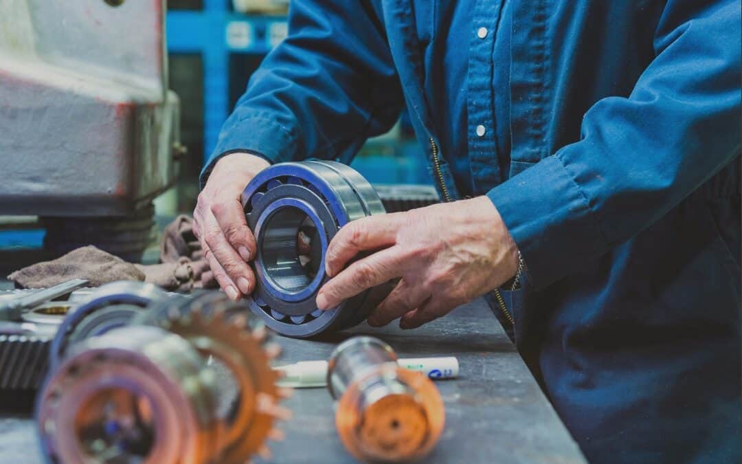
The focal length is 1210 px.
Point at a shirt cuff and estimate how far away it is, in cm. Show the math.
Position in the image: (549, 221)
Edges: (525, 170), (573, 271)
Apparent size = sqrt((573 - 525)^2 + (271 - 170)^2) = 112 px
Physical size: about 9.5 cm
Distance = focal length * physical size / apparent size = 1210 * 9.5 / 112 = 102.6 cm
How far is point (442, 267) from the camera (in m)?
1.040
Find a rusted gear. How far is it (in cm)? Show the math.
Position in the image: (235, 363)
Edges: (197, 296), (266, 452)
Apparent size = sqrt((266 - 197)^2 + (452 - 296)^2) = 171 px
Physical size: about 10.9 cm
Distance = focal length * physical size / apparent size = 1210 * 10.9 / 171 = 77.1 cm
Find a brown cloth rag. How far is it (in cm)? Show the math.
Position in the image: (113, 268)
Edges: (8, 277), (204, 259)
Apparent size = sqrt((204 - 8)^2 + (277 - 259)^2) = 197 px
Physical size: about 20.0 cm
Distance = focal length * physical size / apparent size = 1210 * 20.0 / 197 = 122.8 cm
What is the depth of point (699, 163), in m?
1.020
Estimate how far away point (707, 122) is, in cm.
100.9
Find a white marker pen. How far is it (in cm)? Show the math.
Position in the image: (320, 371)
Edges: (274, 368), (457, 365)
Apparent size = sqrt((457 - 274)^2 + (368 - 365)^2) = 183 px
Physical size: about 14.4 cm
Distance = focal length * physical size / apparent size = 1210 * 14.4 / 183 = 95.2 cm
